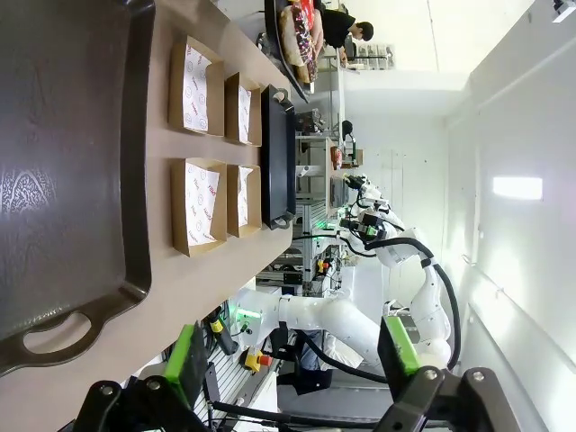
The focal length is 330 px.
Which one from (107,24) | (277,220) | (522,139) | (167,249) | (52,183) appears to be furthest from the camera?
(522,139)

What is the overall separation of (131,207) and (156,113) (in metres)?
0.143

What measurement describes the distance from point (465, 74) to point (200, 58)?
476.8 centimetres

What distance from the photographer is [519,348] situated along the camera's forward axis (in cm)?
233.9

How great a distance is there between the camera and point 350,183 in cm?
268.4

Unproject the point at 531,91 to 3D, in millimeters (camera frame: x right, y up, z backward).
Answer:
(2461, 1303, -2441)

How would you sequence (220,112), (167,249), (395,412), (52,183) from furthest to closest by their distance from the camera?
(220,112), (167,249), (52,183), (395,412)

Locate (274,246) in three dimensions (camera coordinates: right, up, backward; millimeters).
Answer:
(-39, -75, -956)

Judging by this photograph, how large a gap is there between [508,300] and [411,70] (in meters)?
3.264

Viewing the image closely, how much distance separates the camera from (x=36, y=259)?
0.232 meters

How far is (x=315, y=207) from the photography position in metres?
2.686

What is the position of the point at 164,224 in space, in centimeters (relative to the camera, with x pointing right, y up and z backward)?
(-17.4, -0.6, -44.0)

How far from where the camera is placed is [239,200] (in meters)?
0.693

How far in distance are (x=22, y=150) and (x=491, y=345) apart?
3.966 metres

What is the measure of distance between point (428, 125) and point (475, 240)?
1.806m

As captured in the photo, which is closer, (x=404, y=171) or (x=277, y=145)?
(x=277, y=145)

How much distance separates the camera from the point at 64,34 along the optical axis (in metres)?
0.232

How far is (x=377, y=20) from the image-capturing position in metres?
3.852

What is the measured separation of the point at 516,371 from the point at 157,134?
132.81 inches

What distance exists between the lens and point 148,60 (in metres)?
0.335

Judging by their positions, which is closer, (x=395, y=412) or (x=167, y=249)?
(x=395, y=412)

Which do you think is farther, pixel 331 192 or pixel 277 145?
pixel 331 192

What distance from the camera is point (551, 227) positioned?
216.6 centimetres
